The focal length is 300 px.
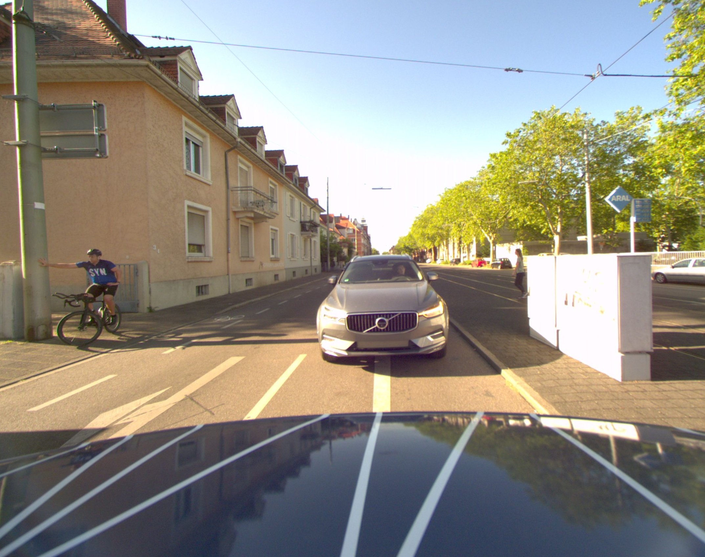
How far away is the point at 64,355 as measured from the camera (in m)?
6.29

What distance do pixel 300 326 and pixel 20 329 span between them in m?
5.44

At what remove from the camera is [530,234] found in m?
64.1

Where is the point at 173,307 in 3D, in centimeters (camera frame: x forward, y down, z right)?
(1099, 96, -608)

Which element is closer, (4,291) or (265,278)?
(4,291)

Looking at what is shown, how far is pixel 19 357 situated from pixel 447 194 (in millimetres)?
58672

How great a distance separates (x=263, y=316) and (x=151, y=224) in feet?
15.0

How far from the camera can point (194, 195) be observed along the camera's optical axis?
12.1 meters

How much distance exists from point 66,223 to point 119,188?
6.42 feet

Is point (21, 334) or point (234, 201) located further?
point (234, 201)

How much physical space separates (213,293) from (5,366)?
25.3ft

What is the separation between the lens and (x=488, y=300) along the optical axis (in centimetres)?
1018

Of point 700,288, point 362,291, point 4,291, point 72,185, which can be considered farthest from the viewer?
point 700,288

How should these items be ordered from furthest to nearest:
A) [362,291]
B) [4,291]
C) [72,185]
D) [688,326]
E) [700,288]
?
1. [700,288]
2. [72,185]
3. [4,291]
4. [688,326]
5. [362,291]

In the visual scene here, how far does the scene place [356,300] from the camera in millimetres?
4497

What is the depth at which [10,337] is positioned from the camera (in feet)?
21.5

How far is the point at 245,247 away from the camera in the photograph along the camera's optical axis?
16870 mm

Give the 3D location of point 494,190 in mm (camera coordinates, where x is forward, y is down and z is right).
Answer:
(26198, -8122, 13233)

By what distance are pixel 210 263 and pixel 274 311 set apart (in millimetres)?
4290

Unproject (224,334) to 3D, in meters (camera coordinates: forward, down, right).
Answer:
(7.63, 1.35, -3.04)

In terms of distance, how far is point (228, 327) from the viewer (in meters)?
8.54

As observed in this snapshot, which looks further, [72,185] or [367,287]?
[72,185]

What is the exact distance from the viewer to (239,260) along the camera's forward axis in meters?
15.7
